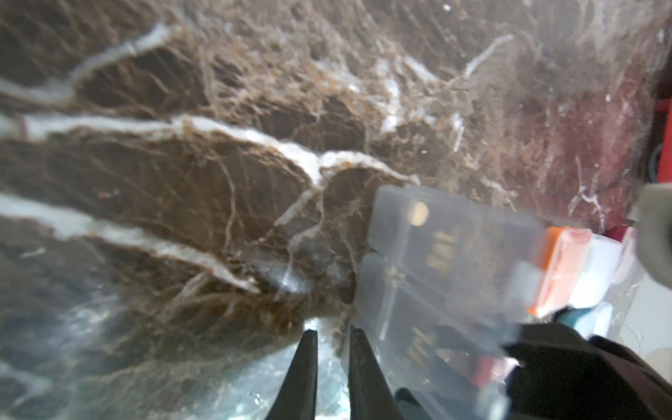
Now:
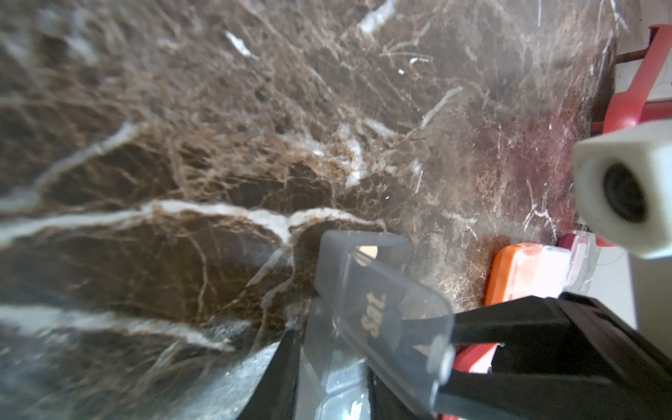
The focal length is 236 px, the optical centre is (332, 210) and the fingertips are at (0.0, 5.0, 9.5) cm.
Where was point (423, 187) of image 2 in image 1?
[463, 146]
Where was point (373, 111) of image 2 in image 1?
[414, 49]
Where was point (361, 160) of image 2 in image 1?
[398, 104]
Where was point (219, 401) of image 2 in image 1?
[243, 344]
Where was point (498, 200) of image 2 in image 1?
[542, 175]
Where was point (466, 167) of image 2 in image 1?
[510, 131]
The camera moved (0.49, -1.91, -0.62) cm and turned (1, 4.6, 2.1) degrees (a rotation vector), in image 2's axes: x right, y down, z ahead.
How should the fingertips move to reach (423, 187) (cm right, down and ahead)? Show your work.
Match in image 1: (463, 146)
Lens distortion: small
Without the rotation = (463, 146) rotated by (-1, -4.6, -2.1) degrees = (436, 149)
Parallax in y = 149 - 187 = -38 px
Pixels from centre = 149 - 210 = -61 px
Depth = (focal length * move down - pixels from centre * move ahead) / parallax = (236 * (-1.91) - (-61) * (-0.62)) / (-38) = (-450.76 - 37.82) / (-38) = -488.58 / (-38) = 12.9 cm
Right of the camera = (x - centre x) * depth / focal length = (423 - 332) * 12.9 / 236 = 5.0 cm
Down from the camera = (y - centre y) * depth / focal length = (187 - 210) * 12.9 / 236 = -1.3 cm
From the fingertips = (right, down, depth) - fingertips = (5.0, -1.3, 12.9) - (0.0, 5.0, 9.5) = (5.0, -6.3, 3.4) cm
Is that point where the fingertips would close? no
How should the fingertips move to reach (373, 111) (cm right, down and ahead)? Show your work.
Match in image 1: (414, 49)
Lens distortion: small
Without the rotation = (414, 49) rotated by (-1, -4.6, -2.1) degrees = (387, 56)
Parallax in y = 56 - 111 = -55 px
Pixels from centre = 56 - 210 = -154 px
Depth = (focal length * move down - pixels from centre * move ahead) / parallax = (236 * (-1.91) - (-154) * (-0.62)) / (-55) = (-450.76 - 95.48) / (-55) = -546.24 / (-55) = 9.9 cm
Right of the camera: about 1.7 cm
Down from the camera: about -3.9 cm
From the fingertips = (right, down, depth) - fingertips = (1.7, -3.9, 9.9) - (0.0, 5.0, 9.5) = (1.7, -8.9, 0.4) cm
Is that point where the fingertips would close? no
